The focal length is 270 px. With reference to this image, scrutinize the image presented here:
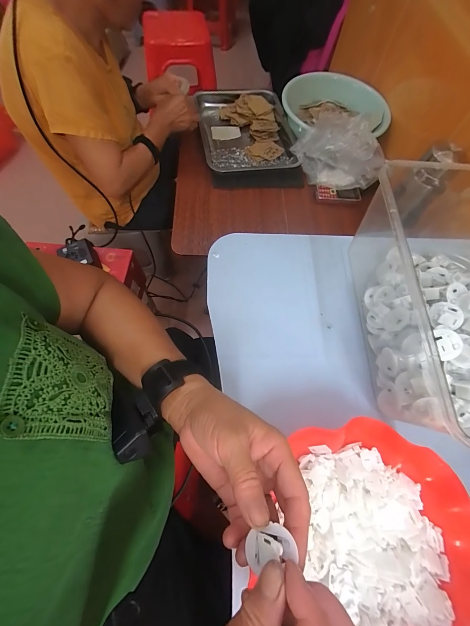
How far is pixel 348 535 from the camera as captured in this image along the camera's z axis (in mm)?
271

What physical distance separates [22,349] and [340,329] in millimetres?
359

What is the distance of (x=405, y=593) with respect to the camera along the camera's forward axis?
0.817 feet

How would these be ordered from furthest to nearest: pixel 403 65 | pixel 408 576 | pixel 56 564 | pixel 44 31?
pixel 403 65 → pixel 44 31 → pixel 408 576 → pixel 56 564

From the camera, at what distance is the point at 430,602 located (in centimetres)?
24.4

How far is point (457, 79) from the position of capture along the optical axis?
78.9 centimetres

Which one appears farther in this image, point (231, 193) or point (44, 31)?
point (231, 193)

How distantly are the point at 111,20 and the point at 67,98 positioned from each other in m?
0.20

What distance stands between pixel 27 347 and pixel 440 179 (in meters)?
0.69

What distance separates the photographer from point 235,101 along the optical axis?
821mm

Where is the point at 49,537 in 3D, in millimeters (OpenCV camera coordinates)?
(-122, 148, 176)

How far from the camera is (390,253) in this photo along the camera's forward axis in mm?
419

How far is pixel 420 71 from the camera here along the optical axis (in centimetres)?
82.1

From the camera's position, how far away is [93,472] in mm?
210

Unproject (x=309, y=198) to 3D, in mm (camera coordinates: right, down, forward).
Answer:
(211, -323, 754)

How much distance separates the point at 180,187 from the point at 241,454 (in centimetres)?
68.2

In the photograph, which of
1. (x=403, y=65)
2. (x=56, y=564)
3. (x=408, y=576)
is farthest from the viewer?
(x=403, y=65)

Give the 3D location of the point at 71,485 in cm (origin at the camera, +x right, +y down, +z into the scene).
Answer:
(-11.6, 12.3, 19.1)

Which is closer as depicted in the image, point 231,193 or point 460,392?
point 460,392

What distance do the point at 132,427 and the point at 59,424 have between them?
0.07 metres

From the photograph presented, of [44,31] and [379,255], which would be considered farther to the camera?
[44,31]

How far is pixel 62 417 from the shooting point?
0.612 ft

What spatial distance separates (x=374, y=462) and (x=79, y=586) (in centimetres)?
28.6
